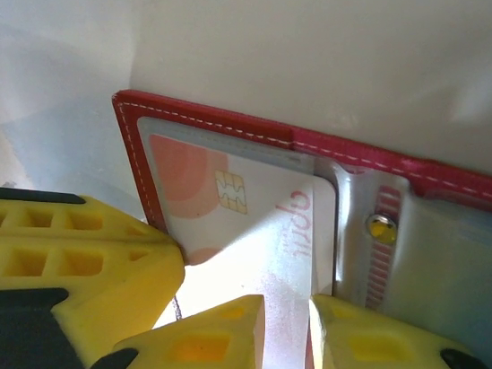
Q: I'm the arm. In my wrist camera, how far is the snap above or below where I'm pointing?
[1] 3.4cm up [2] 3.4cm down
A: 1
Q: Must the end effector translate rightward to align with the snap?
[1] Yes [2] No
A: 1
Q: Distance of the snap from the lens?
[1] 3.9cm [2] 6.9cm [3] 2.2cm [4] 12.2cm
A: 2
